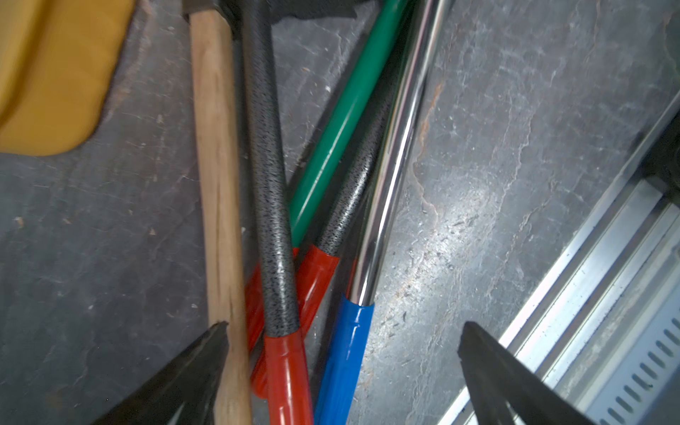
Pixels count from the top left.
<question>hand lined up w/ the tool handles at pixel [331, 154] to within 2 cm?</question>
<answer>Nope.</answer>
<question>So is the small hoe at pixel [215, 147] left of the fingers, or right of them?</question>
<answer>Left, that's it.</answer>
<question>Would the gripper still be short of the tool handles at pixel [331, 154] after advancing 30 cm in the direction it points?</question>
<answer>Nope.</answer>
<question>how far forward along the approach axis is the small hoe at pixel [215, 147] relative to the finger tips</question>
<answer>About 10.4 cm, forward only.</answer>
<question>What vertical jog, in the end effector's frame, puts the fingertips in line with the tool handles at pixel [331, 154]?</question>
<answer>The gripper should go 4.0 cm up.</answer>
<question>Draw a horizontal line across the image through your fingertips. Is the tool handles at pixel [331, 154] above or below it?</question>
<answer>In the image, the tool handles at pixel [331, 154] is above the fingertips.</answer>
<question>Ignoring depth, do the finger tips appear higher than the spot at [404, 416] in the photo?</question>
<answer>Yep.</answer>
